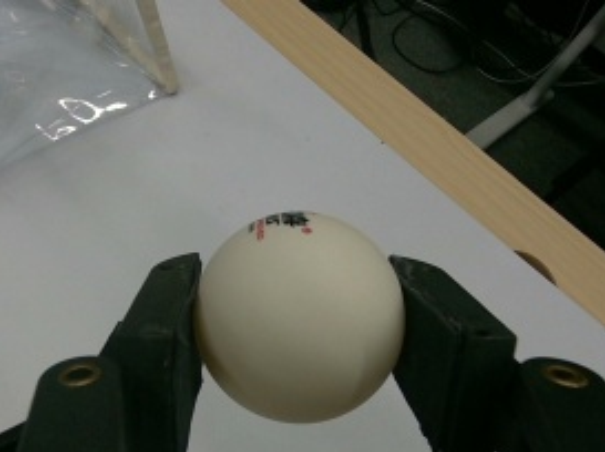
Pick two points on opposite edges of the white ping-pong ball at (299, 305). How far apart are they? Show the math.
Actual size ~ 3.7 cm
Edge pixels: (299, 213), (299, 422)
Apparent size = 422 - 213 = 209 px
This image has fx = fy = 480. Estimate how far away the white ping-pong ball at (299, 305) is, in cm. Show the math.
Distance from the camera = focal length * actual size / apparent size = 480 * 3.7 / 209 = 8.5 cm
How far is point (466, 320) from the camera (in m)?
0.073
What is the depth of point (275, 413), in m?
0.083
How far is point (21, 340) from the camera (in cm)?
24.3
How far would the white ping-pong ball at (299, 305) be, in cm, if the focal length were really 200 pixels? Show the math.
Distance from the camera = focal length * actual size / apparent size = 200 * 3.7 / 209 = 3.5 cm
